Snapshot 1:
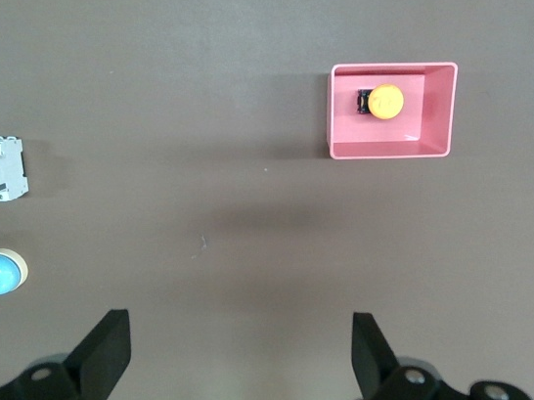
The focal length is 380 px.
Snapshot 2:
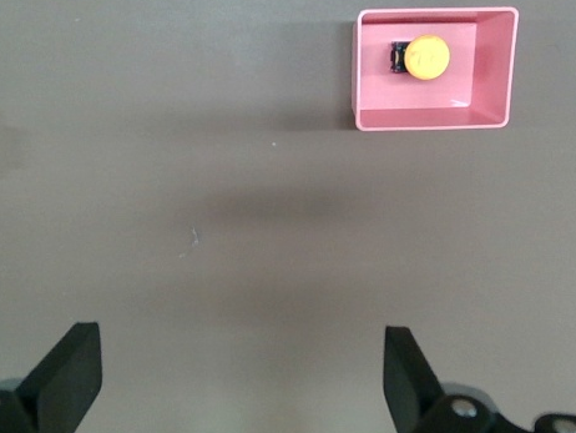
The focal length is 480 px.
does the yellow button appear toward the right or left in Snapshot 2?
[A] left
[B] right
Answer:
[B]
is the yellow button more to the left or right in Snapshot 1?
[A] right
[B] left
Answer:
[A]
